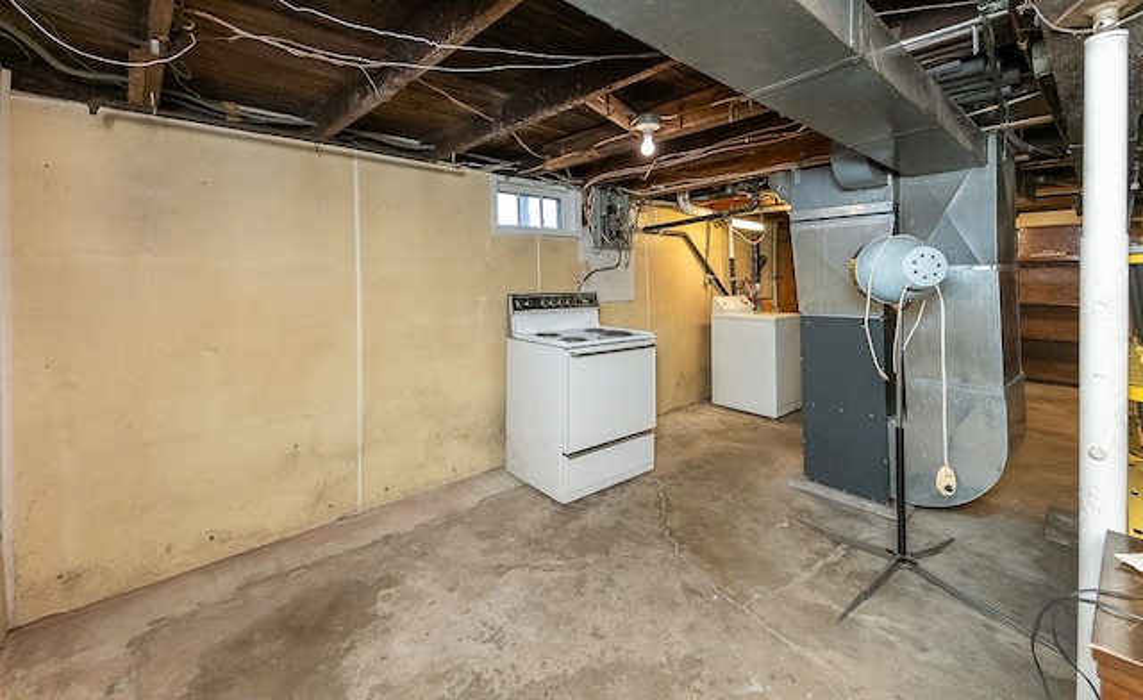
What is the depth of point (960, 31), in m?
1.509
